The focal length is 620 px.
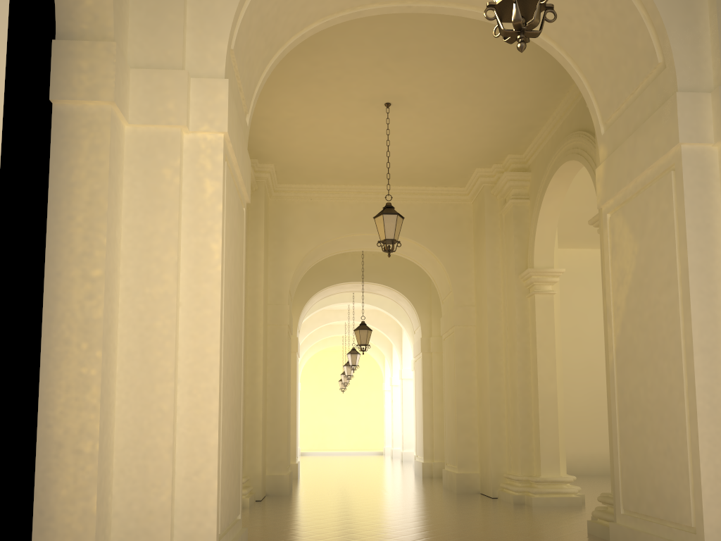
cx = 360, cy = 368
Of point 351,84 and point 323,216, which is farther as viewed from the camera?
point 323,216

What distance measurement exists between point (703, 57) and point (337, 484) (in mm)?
12172

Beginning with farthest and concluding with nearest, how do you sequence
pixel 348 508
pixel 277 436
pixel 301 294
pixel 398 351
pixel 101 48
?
pixel 398 351
pixel 301 294
pixel 277 436
pixel 348 508
pixel 101 48

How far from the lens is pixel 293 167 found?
12.4 meters

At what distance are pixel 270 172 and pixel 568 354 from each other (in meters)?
10.4

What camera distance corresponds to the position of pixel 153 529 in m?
4.28

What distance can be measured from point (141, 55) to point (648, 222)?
4369mm

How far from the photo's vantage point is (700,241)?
4.84 metres

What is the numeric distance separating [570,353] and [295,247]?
362 inches

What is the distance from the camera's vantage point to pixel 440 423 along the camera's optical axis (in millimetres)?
17552

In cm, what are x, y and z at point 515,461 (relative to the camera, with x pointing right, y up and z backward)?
(293, -174, -1164)

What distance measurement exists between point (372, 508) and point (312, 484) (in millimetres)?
4858

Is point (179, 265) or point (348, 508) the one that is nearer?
point (179, 265)

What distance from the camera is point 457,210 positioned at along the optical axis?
13.6 meters

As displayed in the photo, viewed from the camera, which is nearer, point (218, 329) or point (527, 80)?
point (218, 329)

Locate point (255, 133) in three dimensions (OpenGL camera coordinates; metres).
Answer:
(-1.86, 4.19, -10.97)

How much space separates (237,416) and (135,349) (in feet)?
4.33

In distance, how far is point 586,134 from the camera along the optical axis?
29.9ft

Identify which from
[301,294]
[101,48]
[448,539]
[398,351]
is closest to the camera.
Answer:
[101,48]

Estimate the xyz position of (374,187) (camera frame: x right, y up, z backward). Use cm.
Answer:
(31, 393, -1334)

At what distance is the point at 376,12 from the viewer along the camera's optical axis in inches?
249

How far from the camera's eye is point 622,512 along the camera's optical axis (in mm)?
5897

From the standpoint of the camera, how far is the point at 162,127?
456 centimetres
